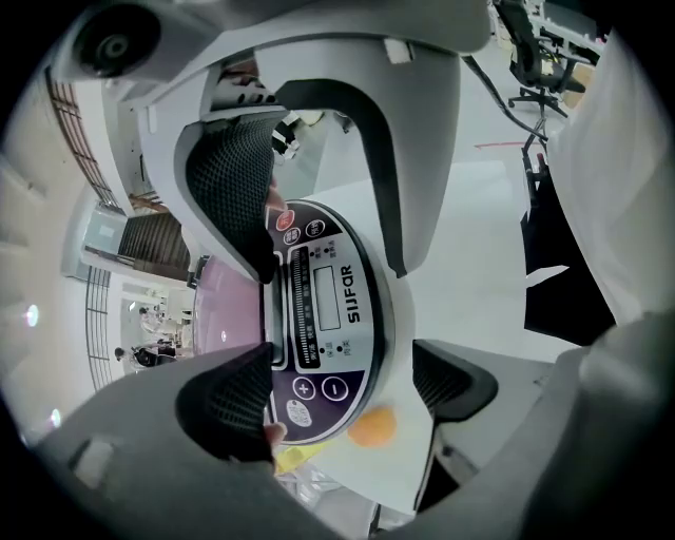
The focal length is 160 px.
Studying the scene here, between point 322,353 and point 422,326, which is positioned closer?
point 322,353

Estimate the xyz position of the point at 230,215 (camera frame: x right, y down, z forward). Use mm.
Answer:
(-69, -32, 87)

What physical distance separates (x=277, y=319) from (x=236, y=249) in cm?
5.5

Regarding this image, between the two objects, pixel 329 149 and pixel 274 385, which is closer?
pixel 274 385

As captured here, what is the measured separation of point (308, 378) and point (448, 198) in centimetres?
32.7

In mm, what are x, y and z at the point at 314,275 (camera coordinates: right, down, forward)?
(-16, 7, 104)

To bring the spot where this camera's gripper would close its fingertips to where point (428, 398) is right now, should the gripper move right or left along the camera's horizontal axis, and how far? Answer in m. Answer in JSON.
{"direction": "right", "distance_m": 0.026}

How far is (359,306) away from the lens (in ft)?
0.30

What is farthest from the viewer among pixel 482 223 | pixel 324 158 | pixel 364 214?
pixel 324 158

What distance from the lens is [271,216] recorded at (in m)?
0.15

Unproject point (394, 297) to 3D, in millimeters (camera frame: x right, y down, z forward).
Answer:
(95, 55, 261)

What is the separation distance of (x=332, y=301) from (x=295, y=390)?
0.212ft

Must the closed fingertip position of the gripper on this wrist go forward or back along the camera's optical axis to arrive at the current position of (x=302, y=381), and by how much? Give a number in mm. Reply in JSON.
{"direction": "back", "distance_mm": 25}

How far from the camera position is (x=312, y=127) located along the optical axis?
173.4cm

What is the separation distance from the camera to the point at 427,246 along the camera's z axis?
0.08 metres

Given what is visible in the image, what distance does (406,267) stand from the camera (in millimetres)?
93

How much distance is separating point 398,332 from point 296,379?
0.20 metres

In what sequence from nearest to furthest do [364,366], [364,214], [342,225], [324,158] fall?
1. [364,366]
2. [342,225]
3. [364,214]
4. [324,158]

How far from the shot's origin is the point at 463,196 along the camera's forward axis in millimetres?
227

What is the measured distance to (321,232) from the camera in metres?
0.12

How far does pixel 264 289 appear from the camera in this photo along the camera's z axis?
11.2 cm

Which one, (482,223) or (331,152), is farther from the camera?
(331,152)

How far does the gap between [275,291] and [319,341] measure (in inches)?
1.84

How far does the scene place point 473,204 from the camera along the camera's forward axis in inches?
8.51

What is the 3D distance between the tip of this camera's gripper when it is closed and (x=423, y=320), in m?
0.17

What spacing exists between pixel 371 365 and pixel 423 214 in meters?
0.08

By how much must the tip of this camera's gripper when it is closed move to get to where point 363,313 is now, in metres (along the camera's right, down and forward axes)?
(0.006, -0.026, -0.022)
